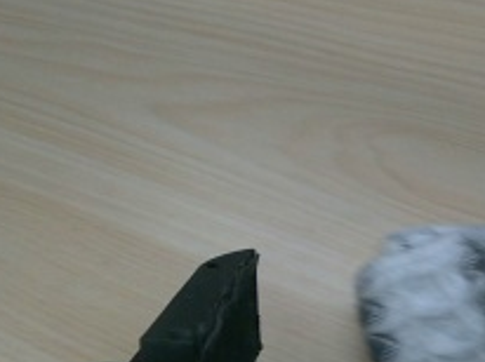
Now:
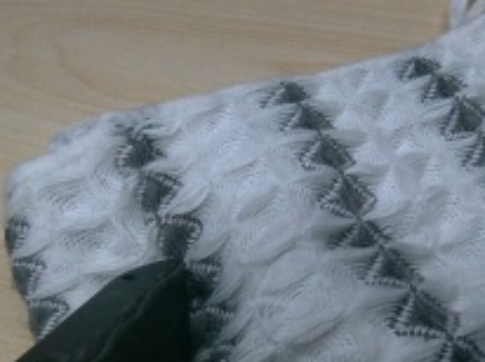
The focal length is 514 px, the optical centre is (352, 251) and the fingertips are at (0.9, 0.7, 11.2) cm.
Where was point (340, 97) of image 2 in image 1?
out of view
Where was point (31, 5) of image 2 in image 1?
[347, 108]
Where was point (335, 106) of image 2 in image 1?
out of view
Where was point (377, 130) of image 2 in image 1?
out of view
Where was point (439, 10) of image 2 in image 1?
out of view
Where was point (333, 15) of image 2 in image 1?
out of view
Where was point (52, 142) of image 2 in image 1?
[392, 239]
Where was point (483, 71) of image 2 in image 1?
out of view
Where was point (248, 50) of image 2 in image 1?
out of view
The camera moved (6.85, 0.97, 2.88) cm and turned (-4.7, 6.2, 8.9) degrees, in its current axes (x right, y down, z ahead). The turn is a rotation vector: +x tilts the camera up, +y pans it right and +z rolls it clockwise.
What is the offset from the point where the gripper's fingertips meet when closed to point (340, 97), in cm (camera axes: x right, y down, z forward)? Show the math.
In image 1: out of view, so can't triangulate
Depth by eye ≈ 12.3 cm
Right of the camera = (x - centre x) * depth / focal length = (340 - 352) * 12.3 / 514 = -0.3 cm
Down from the camera = (y - centre y) * depth / focal length = (97 - 251) * 12.3 / 514 = -3.7 cm
Offset = (right, down, depth) - fingertips = (-0.3, -3.7, 12.3) - (0.9, 0.7, 11.2) = (-1.2, -4.4, 1.1) cm
Between the fingers? no
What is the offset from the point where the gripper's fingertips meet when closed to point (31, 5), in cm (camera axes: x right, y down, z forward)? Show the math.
In image 1: (347, 108)
Lens distortion: small
Without the rotation = (347, 108) rotated by (4.7, -6.2, -8.9) degrees = (264, 67)
Disparity in x = 264 - 31 = 233 px
Pixels from centre = 264 - 352 = -88 px
Depth = (focal length * move right - pixels from centre * move ahead) / disparity = (514 * 6.85 - (-88) * 2.88) / 233 = (3520.9 - (-253.44)) / 233 = 3774.34 / 233 = 16.2 cm
Right of the camera = (x - centre x) * depth / focal length = (31 - 352) * 16.2 / 514 = -10.1 cm
Down from the camera = (y - centre y) * depth / focal length = (5 - 251) * 16.2 / 514 = -7.8 cm
Offset = (right, down, depth) - fingertips = (-10.1, -7.8, 16.2) - (0.9, 0.7, 11.2) = (-11.0, -8.5, 5.0) cm
Between the fingers? no
